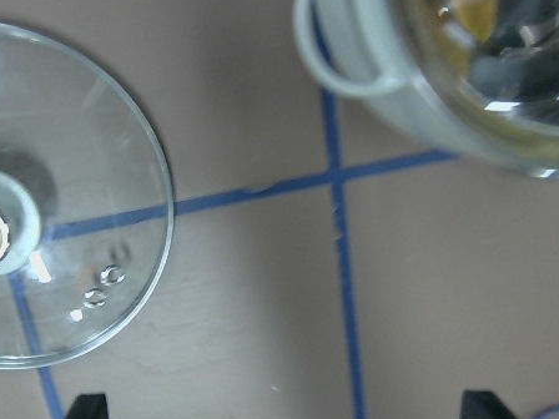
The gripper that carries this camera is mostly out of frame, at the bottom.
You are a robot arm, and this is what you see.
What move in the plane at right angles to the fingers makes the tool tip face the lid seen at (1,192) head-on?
About 159 mm left and 40 mm up.
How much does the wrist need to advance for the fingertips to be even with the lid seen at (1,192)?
Approximately 199 mm.
